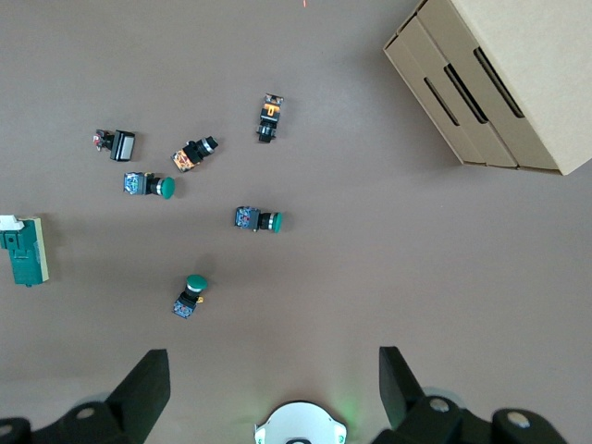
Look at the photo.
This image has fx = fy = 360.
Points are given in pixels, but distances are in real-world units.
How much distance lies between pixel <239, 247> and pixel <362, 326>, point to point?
0.28 m
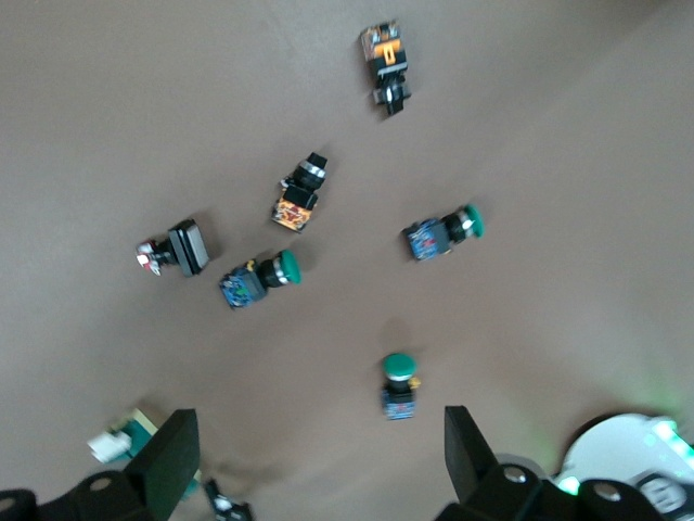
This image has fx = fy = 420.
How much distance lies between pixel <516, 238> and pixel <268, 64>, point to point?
0.33 m
